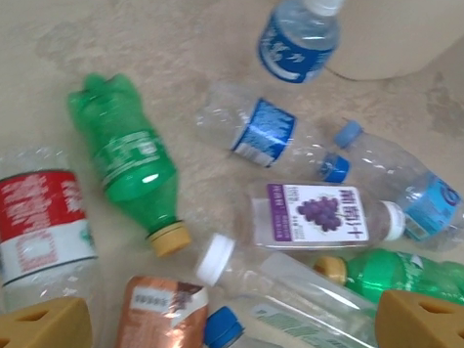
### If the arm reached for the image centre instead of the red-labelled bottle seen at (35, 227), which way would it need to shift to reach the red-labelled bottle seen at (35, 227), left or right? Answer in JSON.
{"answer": "left"}

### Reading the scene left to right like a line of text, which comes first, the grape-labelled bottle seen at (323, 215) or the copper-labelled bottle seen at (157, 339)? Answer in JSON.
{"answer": "the copper-labelled bottle"}

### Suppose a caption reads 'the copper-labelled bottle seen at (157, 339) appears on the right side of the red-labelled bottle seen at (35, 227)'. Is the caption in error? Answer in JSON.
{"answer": "no"}

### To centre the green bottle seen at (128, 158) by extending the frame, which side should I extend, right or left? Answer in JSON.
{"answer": "left"}

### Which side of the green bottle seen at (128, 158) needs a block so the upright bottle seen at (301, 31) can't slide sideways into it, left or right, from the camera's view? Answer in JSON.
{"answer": "right"}

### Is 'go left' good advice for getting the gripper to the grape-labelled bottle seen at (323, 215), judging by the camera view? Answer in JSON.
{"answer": "no"}

